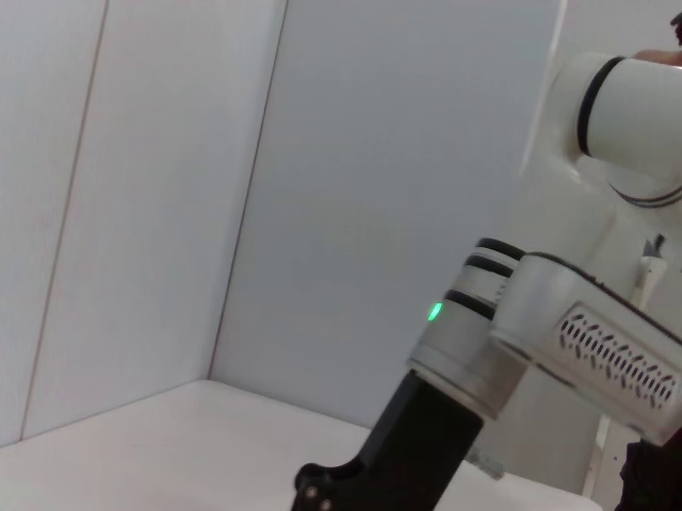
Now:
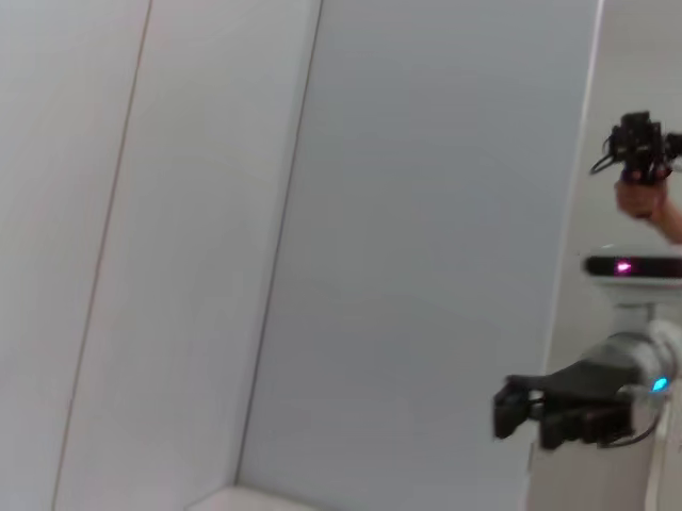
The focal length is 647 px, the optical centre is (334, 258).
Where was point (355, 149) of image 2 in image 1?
[330, 71]
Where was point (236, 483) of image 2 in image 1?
[208, 378]
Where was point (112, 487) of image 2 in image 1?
[89, 364]
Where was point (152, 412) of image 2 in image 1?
[128, 303]
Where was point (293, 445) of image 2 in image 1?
[261, 347]
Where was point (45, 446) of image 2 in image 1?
[27, 319]
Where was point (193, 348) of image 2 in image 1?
[167, 250]
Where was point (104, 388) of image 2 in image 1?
[82, 274]
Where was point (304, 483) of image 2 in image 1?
[270, 381]
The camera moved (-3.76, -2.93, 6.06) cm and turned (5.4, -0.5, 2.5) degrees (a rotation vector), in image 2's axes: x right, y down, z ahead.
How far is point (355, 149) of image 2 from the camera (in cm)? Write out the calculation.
Same point in image 1: (330, 71)
Lens distortion: small
With the camera's turn undone = (330, 71) rotated by (-5.4, 0.5, -2.5) degrees = (329, 136)
Disparity in x = 329 - 355 = -26 px
Pixels from centre = 329 - 334 = -5 px
Depth = (focal length * move right - pixels from centre * move ahead) / disparity = (647 * (-3.76) - (-5) * 6.06) / (-26) = (-2432.72 - (-30.3)) / (-26) = -2402.42 / (-26) = 92.4 cm
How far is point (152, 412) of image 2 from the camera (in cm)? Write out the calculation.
Same point in image 1: (128, 303)
Lens distortion: small
With the camera's turn undone = (128, 303) rotated by (-5.4, 0.5, -2.5) degrees = (135, 374)
Disparity in y = 374 - 412 = -38 px
Pixels from centre = 374 - 258 = 116 px
Depth = (focal length * move down - pixels from centre * move ahead) / disparity = (647 * (-2.93) - 116 * 6.06) / (-38) = (-1895.71 - 702.96) / (-38) = -2598.67 / (-38) = 68.4 cm
